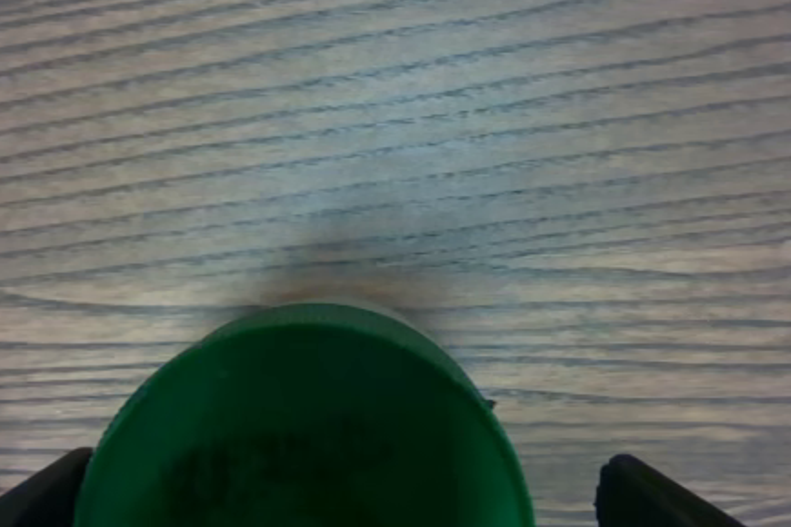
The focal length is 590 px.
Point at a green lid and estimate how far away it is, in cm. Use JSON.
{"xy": [306, 471], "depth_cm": 7.9}
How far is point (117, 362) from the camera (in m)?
0.164
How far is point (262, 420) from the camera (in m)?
0.080
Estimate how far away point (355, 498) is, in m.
0.079
